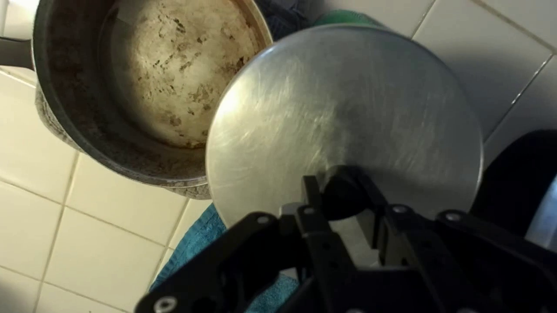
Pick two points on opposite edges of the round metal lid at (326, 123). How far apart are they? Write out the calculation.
True size ≈ 13.0 cm
Edges: (211, 128), (474, 117)
Apparent size = √((474 - 211)² + (128 - 117)²) = 263 px
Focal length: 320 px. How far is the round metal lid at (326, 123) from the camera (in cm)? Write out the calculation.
Depth = focal length · true size / apparent size = 320 · 13.0 / 263 = 15.8 cm
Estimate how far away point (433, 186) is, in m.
0.166
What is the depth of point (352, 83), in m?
0.152
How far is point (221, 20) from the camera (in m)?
0.250
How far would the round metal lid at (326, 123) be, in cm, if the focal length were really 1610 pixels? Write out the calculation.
Depth = focal length · true size / apparent size = 1610 · 13.0 / 263 = 79.6 cm
